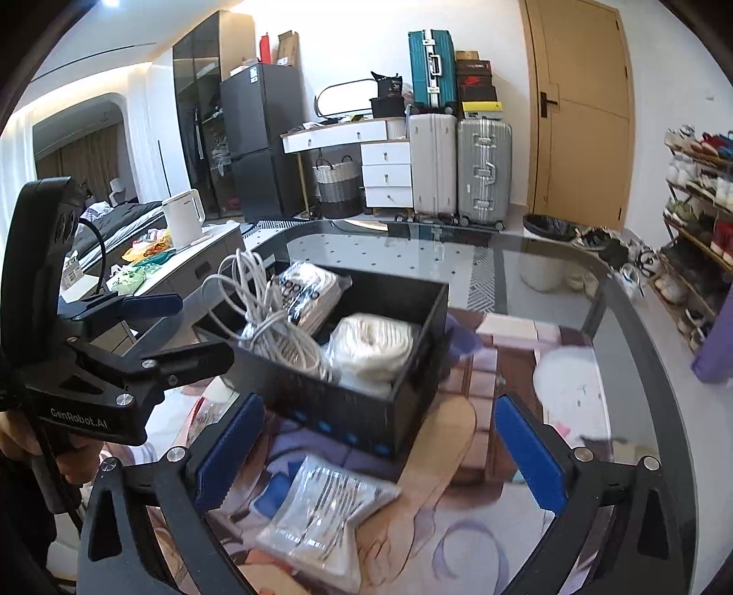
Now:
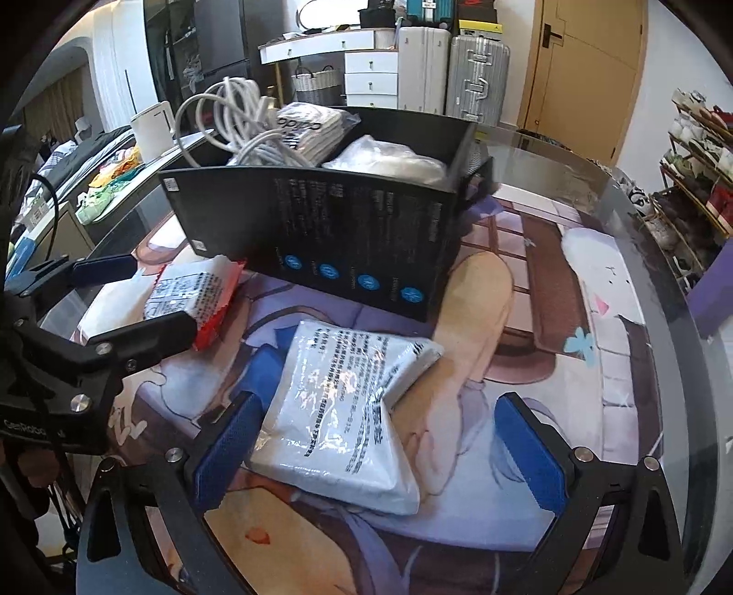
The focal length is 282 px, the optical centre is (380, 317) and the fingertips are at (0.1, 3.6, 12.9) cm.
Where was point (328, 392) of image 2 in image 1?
[316, 510]
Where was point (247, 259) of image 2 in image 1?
[267, 404]
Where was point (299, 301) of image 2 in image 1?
[306, 441]
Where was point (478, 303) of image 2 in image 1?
[441, 446]
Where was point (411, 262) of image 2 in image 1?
[377, 432]
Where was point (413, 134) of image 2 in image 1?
[394, 297]
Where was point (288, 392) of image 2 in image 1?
[291, 505]
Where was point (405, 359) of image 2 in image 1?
[368, 498]
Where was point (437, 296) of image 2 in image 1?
[406, 444]
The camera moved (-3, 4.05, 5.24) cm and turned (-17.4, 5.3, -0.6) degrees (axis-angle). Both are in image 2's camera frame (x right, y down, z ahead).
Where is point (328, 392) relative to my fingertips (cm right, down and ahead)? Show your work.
Same point in image 1: (316, 510)
Lens distortion: too large to triangulate
Depth ≈ 11.1 cm
Right of the camera ≈ -2.1 cm
Down from the camera ≈ 3.1 cm
From the fingertips = (right, down, depth) - fingertips = (-2.1, 3.1, 11.1) - (0.1, 3.6, 12.9) = (-2.2, -0.5, -1.8) cm
Would closing now pinch that exact spot? maybe
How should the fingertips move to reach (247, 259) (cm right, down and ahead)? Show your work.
Same point in image 1: (267, 404)
Lens distortion: too large to triangulate
Depth ≈ 15.6 cm
Right of the camera ≈ -8.2 cm
Down from the camera ≈ -3.5 cm
From the fingertips = (right, down, depth) - fingertips = (-8.2, -3.5, 15.6) - (0.1, 3.6, 12.9) = (-8.3, -7.1, 2.7) cm
Would closing now pinch that exact spot? no
